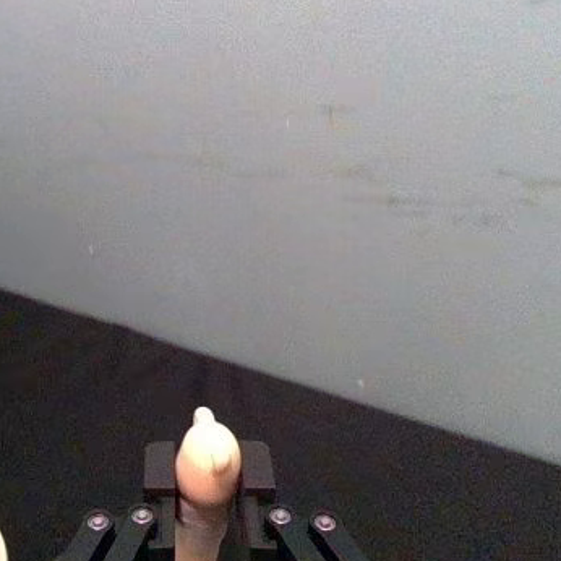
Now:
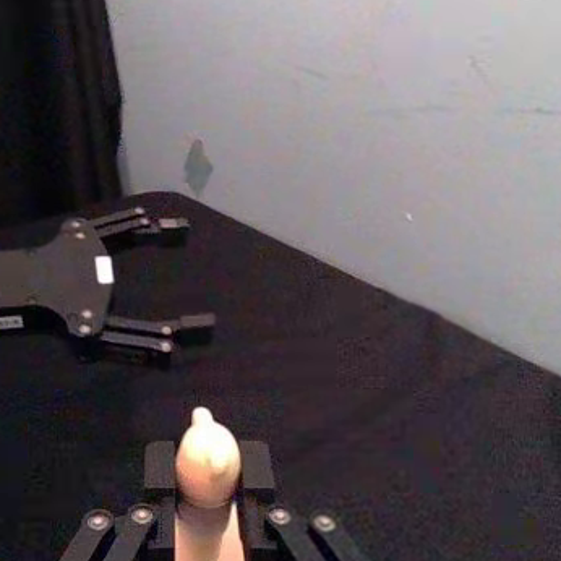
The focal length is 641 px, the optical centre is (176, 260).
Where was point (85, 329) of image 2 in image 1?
out of view
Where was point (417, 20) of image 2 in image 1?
[57, 93]
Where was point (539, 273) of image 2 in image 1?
[178, 279]
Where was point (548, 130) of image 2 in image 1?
[156, 170]
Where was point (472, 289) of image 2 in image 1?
[143, 301]
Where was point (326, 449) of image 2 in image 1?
[18, 454]
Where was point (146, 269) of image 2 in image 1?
out of view
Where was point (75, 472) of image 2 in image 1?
out of view
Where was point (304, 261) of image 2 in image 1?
[22, 304]
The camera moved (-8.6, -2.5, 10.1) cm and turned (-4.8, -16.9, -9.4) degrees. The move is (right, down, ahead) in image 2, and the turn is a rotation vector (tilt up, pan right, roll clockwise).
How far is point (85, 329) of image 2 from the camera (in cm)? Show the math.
Match in image 1: out of view, so can't triangulate
Depth by eye: about 32.0 cm
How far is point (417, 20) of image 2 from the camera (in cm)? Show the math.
Match in image 1: (57, 93)
Lens distortion: small
Without the rotation = (57, 93) rotated by (4.8, 16.9, 9.4) degrees = (280, 33)
Parallax in x = 280 - 417 = -137 px
Pixels from centre = 280 - 176 = 104 px
Depth = (focal length * move right - pixels from centre * move ahead) / parallax = (641 * (-8.6) - 104 * 10.1) / (-137) = (-5512.6 - 1050.4) / (-137) = -6563 / (-137) = 47.9 cm
